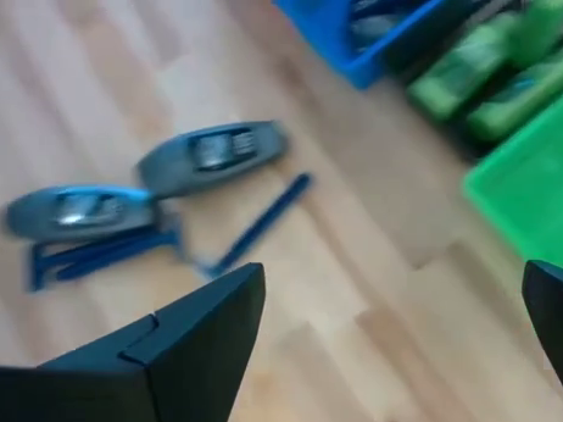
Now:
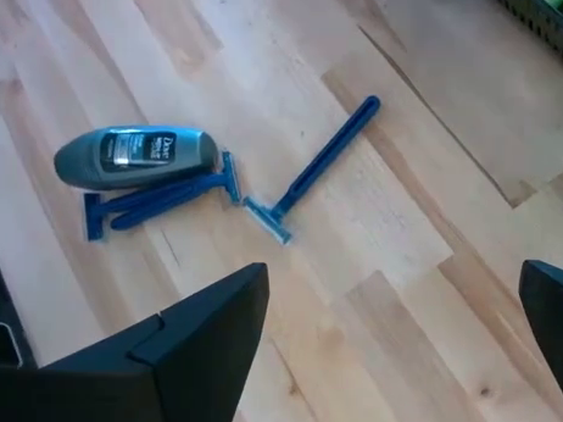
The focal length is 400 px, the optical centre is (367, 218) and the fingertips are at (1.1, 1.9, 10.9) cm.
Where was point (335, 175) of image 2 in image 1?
[271, 238]
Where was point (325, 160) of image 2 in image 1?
[264, 224]
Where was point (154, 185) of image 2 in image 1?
[102, 241]
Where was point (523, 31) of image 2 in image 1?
[427, 127]
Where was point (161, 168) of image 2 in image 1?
[110, 227]
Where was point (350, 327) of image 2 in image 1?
[279, 372]
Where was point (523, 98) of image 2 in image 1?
[425, 180]
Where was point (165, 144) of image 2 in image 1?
[115, 206]
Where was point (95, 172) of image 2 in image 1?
[45, 226]
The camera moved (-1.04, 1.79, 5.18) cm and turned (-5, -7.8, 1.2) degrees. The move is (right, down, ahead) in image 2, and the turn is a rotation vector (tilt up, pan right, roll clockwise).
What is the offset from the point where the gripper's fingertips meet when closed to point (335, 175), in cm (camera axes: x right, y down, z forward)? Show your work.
In image 1: (271, 238)
Lens distortion: small
Corrected for the turn = (271, 238) rotated by (5, 7.8, -1.2) degrees = (327, 204)
Disparity in y = 204 − 175 = 29 px
Pixels from centre = 204 − 218 = -14 px
Depth = (focal length × move down − pixels from centre × move ahead) / disparity = (400 × 1.79 − (-14) × 5.18) / 29 = (716 − (-72.52)) / 29 = 788.52 / 29 = 27.2 cm
Right of the camera = (x − centre x) × depth / focal length = (335 − 367) × 27.2 / 400 = -2.2 cm
Down from the camera = (y − centre y) × depth / focal length = (175 − 218) × 27.2 / 400 = -2.9 cm
Offset = (right, down, depth) − fingertips = (-2.2, -2.9, 27.2) − (1.1, 1.9, 10.9) = (-3.3, -4.8, 16.3) cm
Between the fingers? no
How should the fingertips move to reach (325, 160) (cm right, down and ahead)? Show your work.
In image 1: (264, 224)
Lens distortion: small
Corrected for the turn = (264, 224) rotated by (5, 7.8, -1.2) degrees = (320, 191)
Disparity in y = 191 − 160 = 31 px
Pixels from centre = 191 − 218 = -27 px
Depth = (focal length × move down − pixels from centre × move ahead) / disparity = (400 × 1.79 − (-27) × 5.18) / 31 = (716 − (-139.86)) / 31 = 855.86 / 31 = 27.6 cm
Right of the camera = (x − centre x) × depth / focal length = (325 − 367) × 27.6 / 400 = -2.9 cm
Down from the camera = (y − centre y) × depth / focal length = (160 − 218) × 27.6 / 400 = -4.0 cm
Offset = (right, down, depth) − fingertips = (-2.9, -4.0, 27.6) − (1.1, 1.9, 10.9) = (-4.0, -5.9, 16.7) cm
Between the fingers? no
